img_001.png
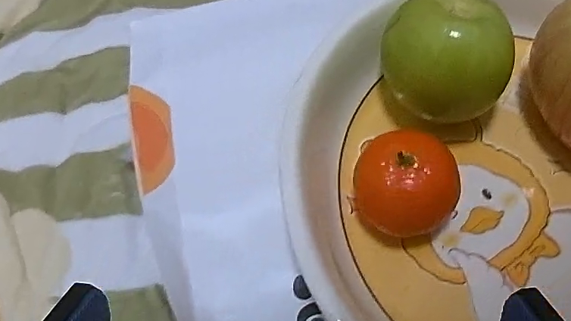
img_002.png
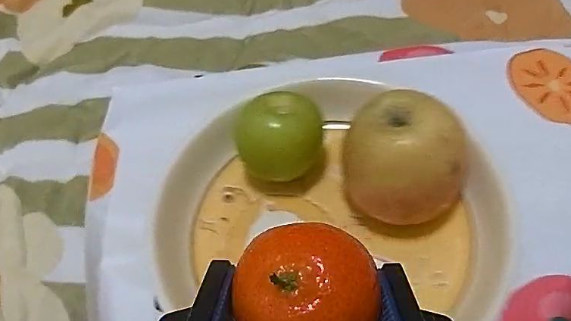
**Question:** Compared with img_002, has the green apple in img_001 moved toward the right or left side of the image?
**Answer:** Right

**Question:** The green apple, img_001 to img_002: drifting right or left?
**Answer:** Left

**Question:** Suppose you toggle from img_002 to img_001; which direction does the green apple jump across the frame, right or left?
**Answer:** Right

